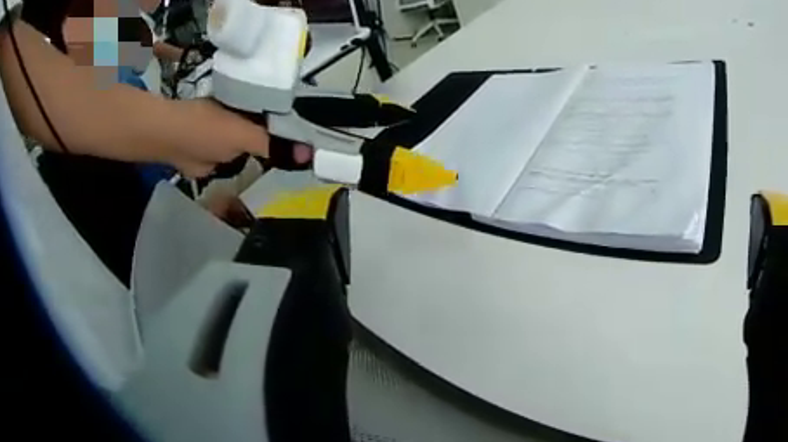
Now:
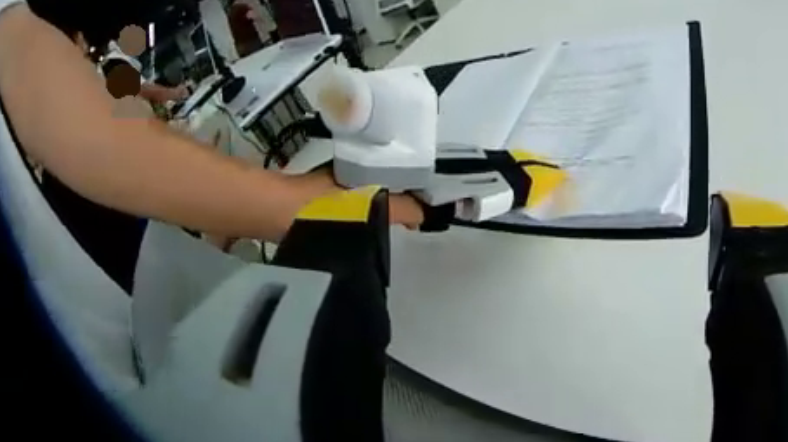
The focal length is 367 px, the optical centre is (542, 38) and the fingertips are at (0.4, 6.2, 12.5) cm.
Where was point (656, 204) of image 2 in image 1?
[677, 230]
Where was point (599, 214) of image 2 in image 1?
[622, 233]
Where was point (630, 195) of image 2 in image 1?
[653, 218]
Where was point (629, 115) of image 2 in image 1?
[654, 143]
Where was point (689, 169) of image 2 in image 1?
[708, 201]
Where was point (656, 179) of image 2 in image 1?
[678, 207]
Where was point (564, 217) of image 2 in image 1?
[589, 233]
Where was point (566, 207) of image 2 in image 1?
[591, 223]
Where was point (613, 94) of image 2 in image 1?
[640, 121]
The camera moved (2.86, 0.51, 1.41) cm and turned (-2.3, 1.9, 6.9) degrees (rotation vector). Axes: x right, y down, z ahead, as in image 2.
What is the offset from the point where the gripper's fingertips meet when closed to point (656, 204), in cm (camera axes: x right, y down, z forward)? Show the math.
Match in image 1: (677, 230)
Lens distortion: too large to triangulate
Estimated depth ≈ 23.0 cm
Right of the camera ≈ 8.0 cm
Down from the camera ≈ 11.7 cm
From the fingertips = (right, down, depth) - fingertips = (8.0, 11.7, 23.0) - (0.4, 6.2, 12.5) = (7.6, 5.5, 10.5) cm
Would closing now pinch that exact spot? no
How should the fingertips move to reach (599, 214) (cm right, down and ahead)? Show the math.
Match in image 1: (622, 233)
Lens distortion: too large to triangulate
Estimated depth ≈ 24.4 cm
Right of the camera ≈ 4.2 cm
Down from the camera ≈ 12.8 cm
From the fingertips = (right, down, depth) - fingertips = (4.2, 12.8, 24.4) - (0.4, 6.2, 12.5) = (3.8, 6.6, 11.9) cm
Would closing now pinch that exact spot? no
